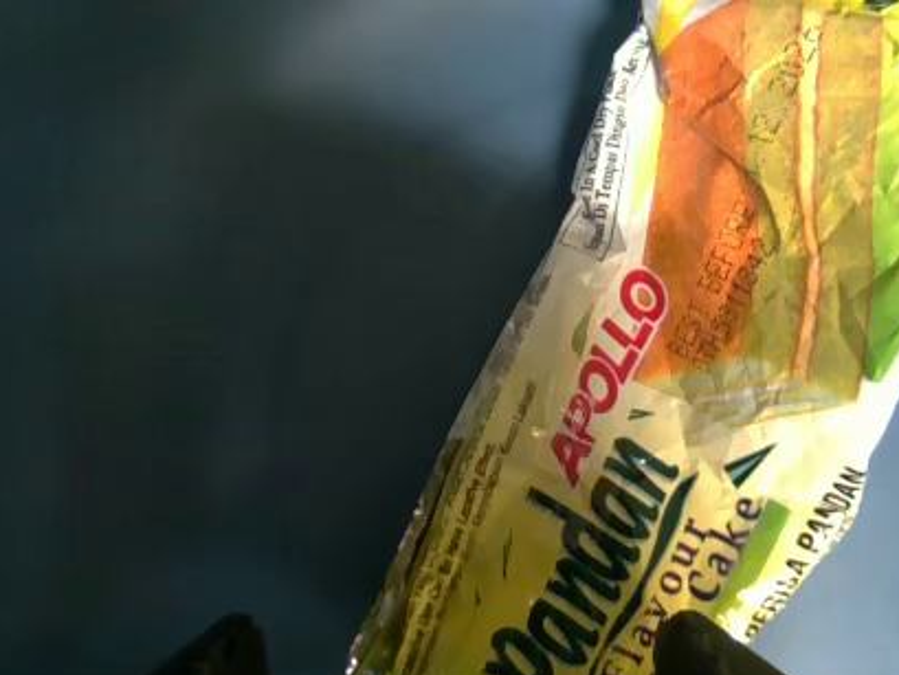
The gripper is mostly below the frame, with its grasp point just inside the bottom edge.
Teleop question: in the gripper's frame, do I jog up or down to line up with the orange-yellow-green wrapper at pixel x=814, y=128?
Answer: Up.
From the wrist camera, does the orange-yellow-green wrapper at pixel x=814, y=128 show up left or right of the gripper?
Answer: Right.
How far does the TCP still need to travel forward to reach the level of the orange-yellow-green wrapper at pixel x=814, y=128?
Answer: About 0.9in.
